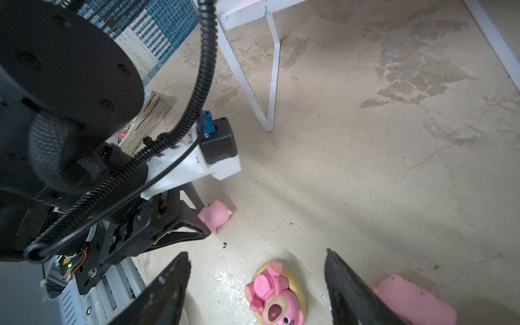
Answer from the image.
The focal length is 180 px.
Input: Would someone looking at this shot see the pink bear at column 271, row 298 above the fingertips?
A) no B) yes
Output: A
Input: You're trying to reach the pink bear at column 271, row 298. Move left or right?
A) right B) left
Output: A
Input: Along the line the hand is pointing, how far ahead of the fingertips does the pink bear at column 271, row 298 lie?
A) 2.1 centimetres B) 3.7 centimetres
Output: B
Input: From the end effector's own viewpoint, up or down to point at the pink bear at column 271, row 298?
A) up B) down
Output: B
